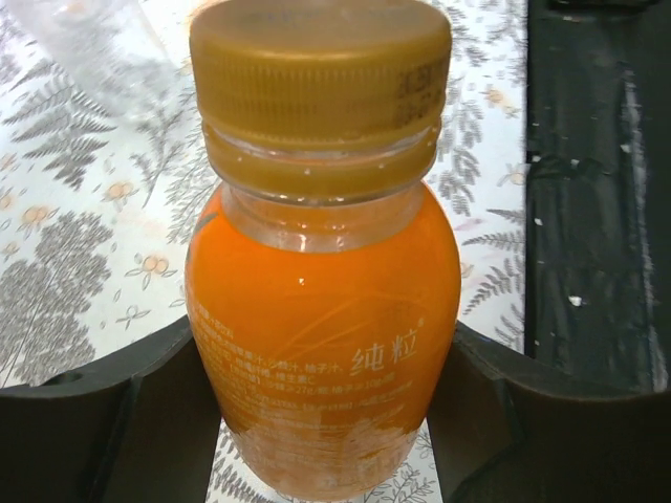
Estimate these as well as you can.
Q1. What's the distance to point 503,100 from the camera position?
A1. around 28.2 centimeters

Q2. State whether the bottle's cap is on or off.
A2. On and closed.

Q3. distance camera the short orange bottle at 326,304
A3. around 6.8 centimeters

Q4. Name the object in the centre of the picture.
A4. It is a plastic bottle with an orange label and a golden-brown cap.

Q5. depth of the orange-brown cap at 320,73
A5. around 5.0 centimeters

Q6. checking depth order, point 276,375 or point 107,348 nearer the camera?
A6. point 276,375

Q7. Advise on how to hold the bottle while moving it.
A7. Grip it firmly around the body without crushing it, and keep it upright.

